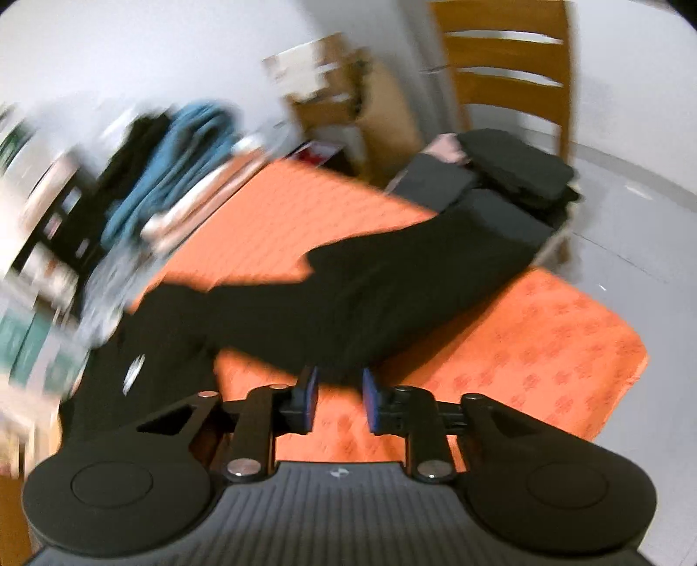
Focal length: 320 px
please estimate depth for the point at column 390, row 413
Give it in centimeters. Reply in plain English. From the lens, the point at column 390, row 413 is about 8.8 centimeters away.
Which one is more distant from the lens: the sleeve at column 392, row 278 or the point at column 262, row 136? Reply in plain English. In terms of distance to the camera, between the sleeve at column 392, row 278 and the point at column 262, row 136 the larger belongs to the point at column 262, row 136.
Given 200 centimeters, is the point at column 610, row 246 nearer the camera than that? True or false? true
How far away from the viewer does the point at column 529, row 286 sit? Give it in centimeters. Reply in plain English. The point at column 529, row 286 appears at a camera distance of 21.3 centimeters.
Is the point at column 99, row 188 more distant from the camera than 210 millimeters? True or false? true
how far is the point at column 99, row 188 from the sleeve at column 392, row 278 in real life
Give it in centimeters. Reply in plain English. The point at column 99, row 188 lies at a distance from the sleeve at column 392, row 278 of about 56.8 centimeters.
